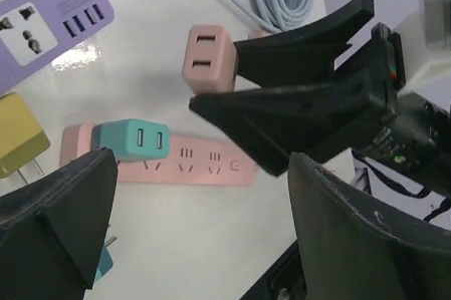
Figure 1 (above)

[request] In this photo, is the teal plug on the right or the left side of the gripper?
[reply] Left
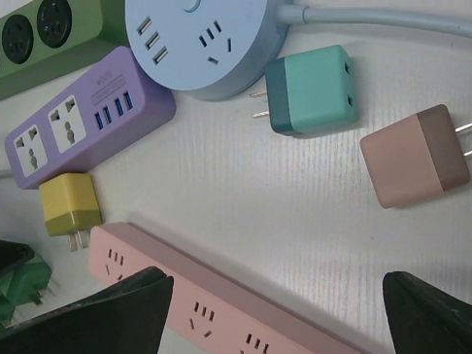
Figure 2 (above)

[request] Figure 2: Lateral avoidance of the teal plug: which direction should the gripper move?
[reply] Left
